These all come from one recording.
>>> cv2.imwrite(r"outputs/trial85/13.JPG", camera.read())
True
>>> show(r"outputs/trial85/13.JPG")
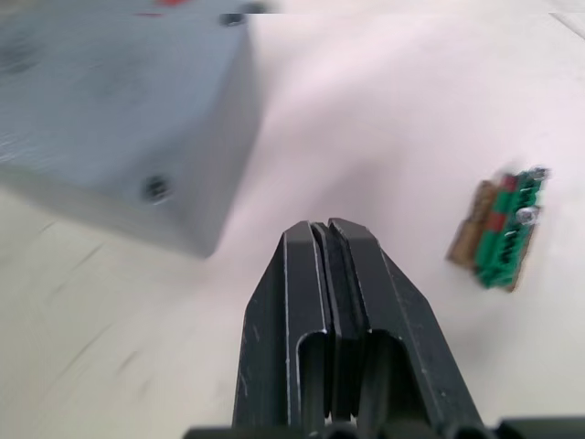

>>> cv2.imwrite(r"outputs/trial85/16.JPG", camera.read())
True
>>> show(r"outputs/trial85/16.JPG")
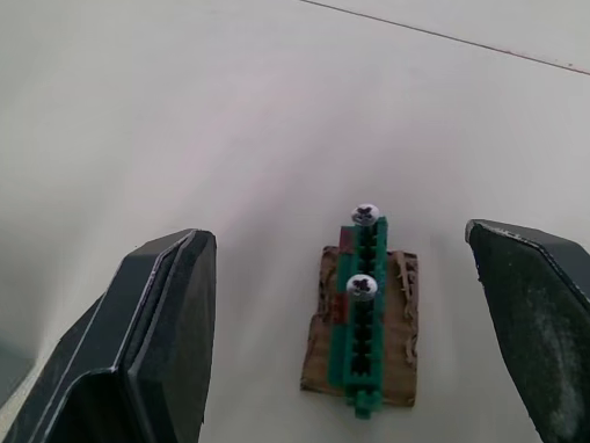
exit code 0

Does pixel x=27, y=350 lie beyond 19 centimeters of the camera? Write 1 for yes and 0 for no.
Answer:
0
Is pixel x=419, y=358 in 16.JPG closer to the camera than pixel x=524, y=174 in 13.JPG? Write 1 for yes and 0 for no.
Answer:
1
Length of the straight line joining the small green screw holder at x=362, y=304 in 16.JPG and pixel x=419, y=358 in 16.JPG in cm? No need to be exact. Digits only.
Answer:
2
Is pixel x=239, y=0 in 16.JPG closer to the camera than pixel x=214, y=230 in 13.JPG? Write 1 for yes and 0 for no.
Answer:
0
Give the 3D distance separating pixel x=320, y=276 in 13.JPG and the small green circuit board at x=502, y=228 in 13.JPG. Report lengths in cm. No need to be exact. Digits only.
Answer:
10
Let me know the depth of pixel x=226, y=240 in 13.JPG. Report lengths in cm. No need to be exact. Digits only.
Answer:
14
